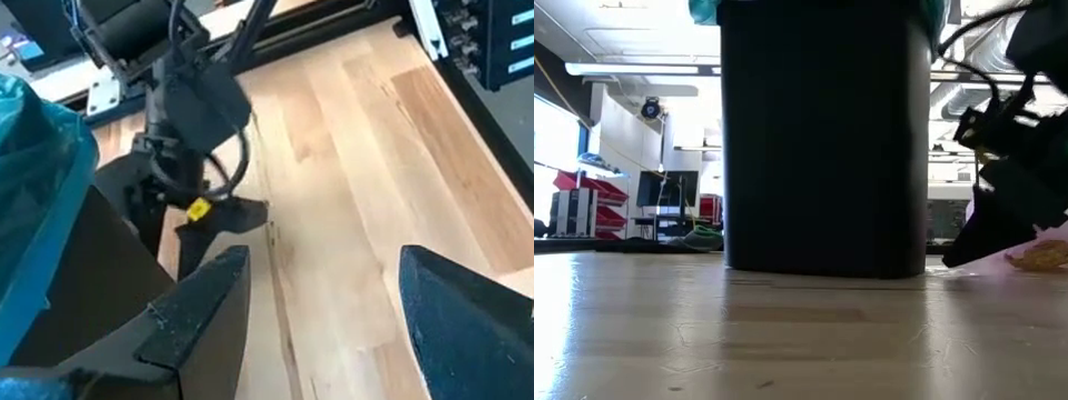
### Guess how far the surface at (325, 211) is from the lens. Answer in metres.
0.484 m.

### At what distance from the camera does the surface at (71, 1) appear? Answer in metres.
0.520 m.

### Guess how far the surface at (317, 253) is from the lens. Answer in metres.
0.459 m.

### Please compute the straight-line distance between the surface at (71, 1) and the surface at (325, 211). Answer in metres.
0.353 m.

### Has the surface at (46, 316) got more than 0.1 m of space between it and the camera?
Yes.

